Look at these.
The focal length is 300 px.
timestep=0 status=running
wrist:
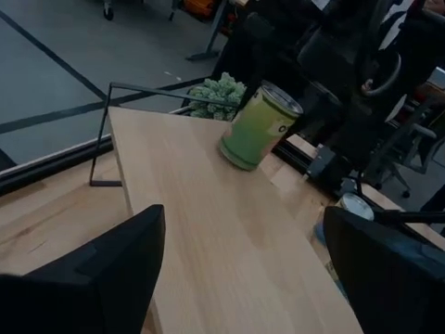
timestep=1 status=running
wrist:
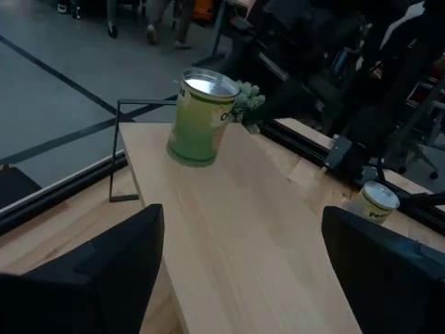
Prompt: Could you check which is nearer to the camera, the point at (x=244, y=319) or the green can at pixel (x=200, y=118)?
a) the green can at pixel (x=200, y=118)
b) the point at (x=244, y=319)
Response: b) the point at (x=244, y=319)

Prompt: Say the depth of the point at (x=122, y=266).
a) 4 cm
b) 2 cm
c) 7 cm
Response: c) 7 cm

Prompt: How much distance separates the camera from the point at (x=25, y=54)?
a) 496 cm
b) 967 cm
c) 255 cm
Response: c) 255 cm

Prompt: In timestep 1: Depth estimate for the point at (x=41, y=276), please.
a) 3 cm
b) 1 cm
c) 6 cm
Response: c) 6 cm

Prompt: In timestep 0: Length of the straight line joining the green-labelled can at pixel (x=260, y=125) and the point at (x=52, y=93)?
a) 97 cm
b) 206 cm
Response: b) 206 cm

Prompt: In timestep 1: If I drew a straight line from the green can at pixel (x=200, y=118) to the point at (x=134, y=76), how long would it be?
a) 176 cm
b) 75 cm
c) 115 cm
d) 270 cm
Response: d) 270 cm

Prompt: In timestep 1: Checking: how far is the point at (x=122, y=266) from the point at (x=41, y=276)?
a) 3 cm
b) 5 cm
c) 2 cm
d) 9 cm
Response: c) 2 cm

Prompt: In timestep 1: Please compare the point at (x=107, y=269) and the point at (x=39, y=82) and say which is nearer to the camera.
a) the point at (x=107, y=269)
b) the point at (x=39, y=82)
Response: a) the point at (x=107, y=269)

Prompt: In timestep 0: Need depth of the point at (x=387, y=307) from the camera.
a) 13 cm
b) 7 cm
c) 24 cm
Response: b) 7 cm

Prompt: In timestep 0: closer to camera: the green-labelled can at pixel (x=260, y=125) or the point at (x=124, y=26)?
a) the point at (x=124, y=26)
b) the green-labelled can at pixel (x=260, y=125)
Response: b) the green-labelled can at pixel (x=260, y=125)

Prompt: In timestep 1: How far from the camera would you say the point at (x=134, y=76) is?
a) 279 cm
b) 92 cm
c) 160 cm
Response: a) 279 cm

